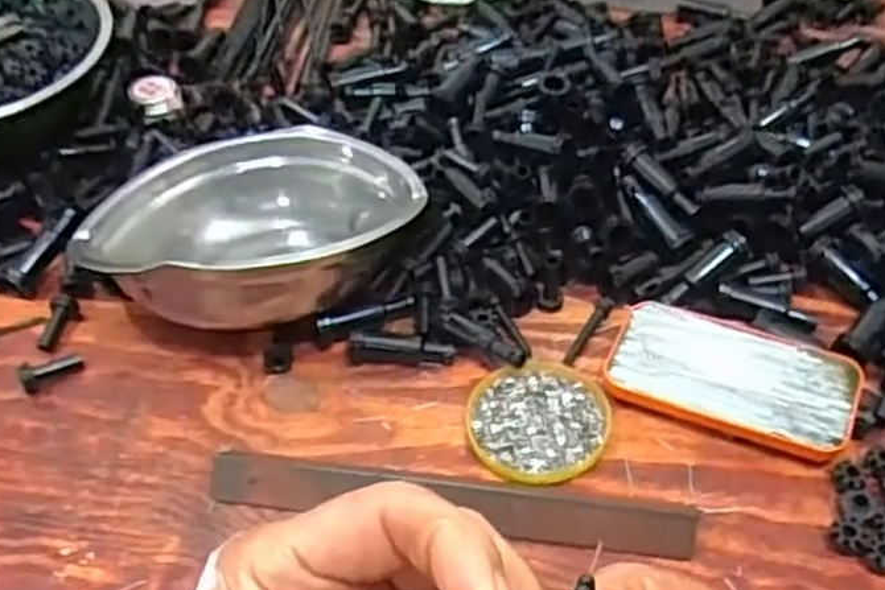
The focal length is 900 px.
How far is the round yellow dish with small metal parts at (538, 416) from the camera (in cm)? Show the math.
Endpoints: (465, 423), (612, 423)
Physical size ≈ 8.7 cm
Apparent size = 612 − 465 = 147 px
Distance = focal length × physical size ÷ apparent size = 900 × 8.7 ÷ 147 = 53.3 cm
